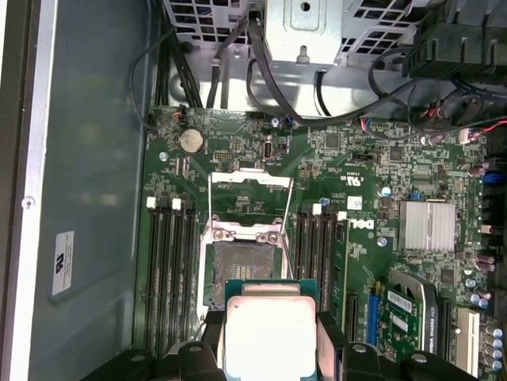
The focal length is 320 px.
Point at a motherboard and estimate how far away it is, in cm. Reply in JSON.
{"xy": [356, 238], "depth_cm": 27.6}
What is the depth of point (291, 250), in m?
0.272
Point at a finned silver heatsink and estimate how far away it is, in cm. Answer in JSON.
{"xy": [428, 226], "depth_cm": 26.6}
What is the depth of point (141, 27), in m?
0.250
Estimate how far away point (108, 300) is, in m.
0.219
